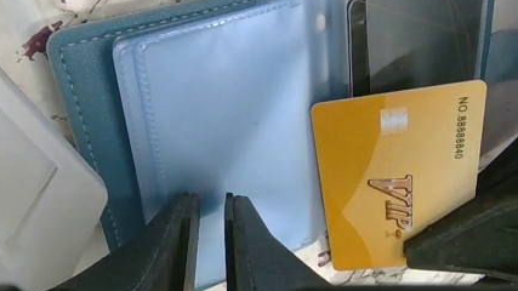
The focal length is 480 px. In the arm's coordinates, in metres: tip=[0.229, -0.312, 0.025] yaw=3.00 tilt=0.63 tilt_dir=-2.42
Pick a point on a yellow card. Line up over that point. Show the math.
Yellow card: at (396, 152)
Spot straight below the gripper: (201, 196)
Gap right in the picture ≈ 0.065 m
Gap up in the picture ≈ 0.010 m
Picture right, in the arm's axes = (cos(yaw), sin(yaw)) = (cos(3.00), sin(3.00)) = (-0.990, 0.141)
Picture up, in the arm's axes = (-sin(yaw), cos(yaw)) = (-0.141, -0.990)
Move = gap right × picture right + gap up × picture up = 0.065 × (-0.990, 0.141) + 0.010 × (-0.141, -0.990) = (-0.066, -0.001) m
Target = tip + move = (0.229, -0.312) + (-0.066, -0.001) = (0.163, -0.313) m
Length of the move = √((-0.066)² + (-0.001)²) = 0.066 m
Lined up before the move (within 0.02 m)? 0.066 ≥ 0.02, so no
